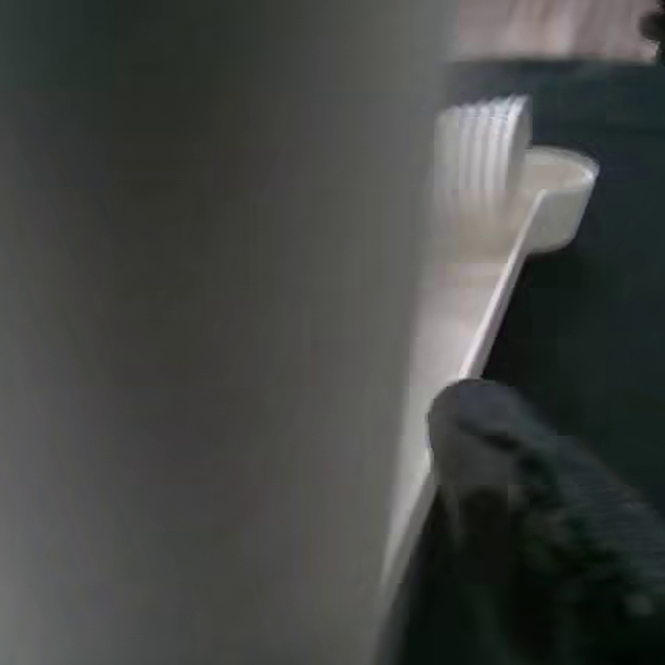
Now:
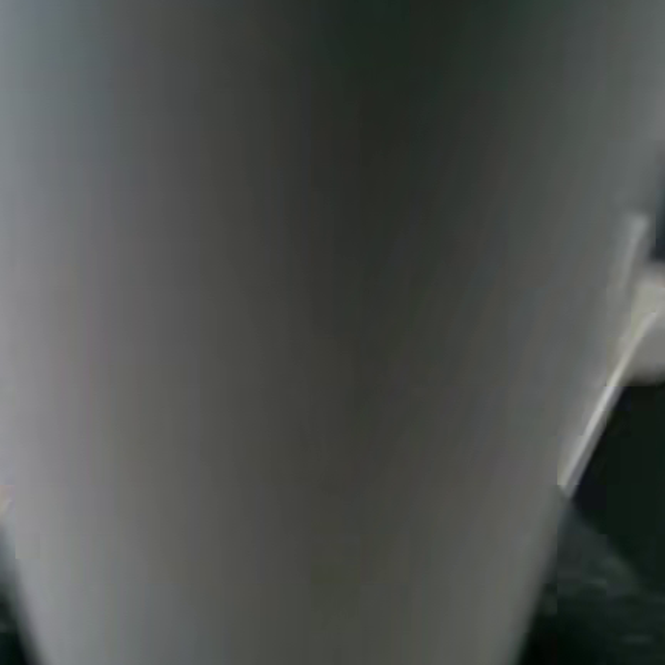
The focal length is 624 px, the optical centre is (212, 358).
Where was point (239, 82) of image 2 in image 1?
out of view
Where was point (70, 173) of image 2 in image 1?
out of view
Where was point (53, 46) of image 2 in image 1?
out of view
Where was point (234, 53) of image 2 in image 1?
out of view
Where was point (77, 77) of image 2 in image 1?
out of view
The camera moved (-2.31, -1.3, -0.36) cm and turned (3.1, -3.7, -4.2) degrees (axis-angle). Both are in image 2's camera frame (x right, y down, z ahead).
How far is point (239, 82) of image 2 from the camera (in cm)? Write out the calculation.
In image 1: out of view, so can't triangulate
Estimated depth ≈ 4.4 cm
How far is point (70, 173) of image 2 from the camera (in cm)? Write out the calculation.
In image 1: out of view, so can't triangulate
Estimated depth ≈ 5.1 cm
